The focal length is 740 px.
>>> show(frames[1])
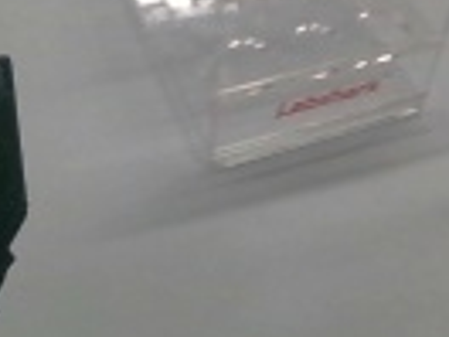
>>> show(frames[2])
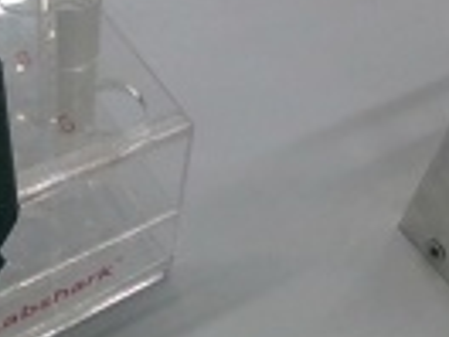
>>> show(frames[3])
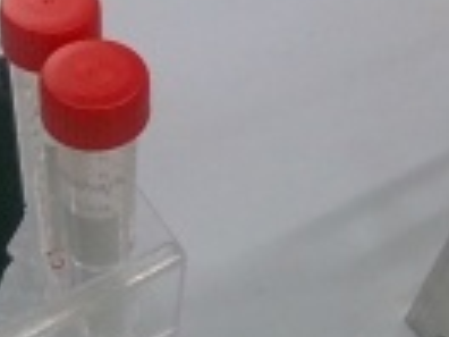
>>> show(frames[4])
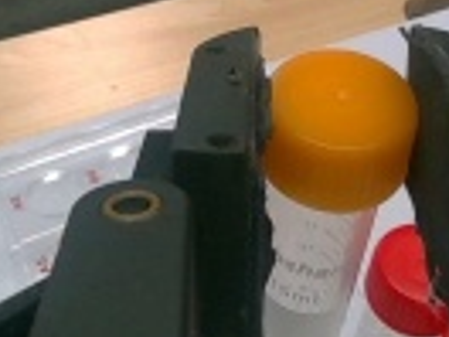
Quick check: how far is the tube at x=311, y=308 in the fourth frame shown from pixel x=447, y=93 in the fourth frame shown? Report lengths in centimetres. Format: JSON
{"result_cm": 4.9}

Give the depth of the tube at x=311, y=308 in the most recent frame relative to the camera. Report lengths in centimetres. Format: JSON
{"result_cm": 12.5}

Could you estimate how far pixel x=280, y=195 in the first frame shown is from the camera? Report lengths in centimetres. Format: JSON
{"result_cm": 23.2}

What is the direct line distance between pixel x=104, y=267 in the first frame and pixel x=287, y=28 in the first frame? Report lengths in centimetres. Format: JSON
{"result_cm": 8.5}

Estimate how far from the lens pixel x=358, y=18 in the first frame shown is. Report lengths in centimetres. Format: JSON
{"result_cm": 21.3}

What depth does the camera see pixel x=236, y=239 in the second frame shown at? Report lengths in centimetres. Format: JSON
{"result_cm": 24.9}

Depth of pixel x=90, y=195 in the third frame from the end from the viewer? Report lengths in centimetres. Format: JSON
{"result_cm": 18.2}

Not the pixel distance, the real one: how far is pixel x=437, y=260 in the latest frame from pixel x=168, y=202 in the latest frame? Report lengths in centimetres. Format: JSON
{"result_cm": 4.0}

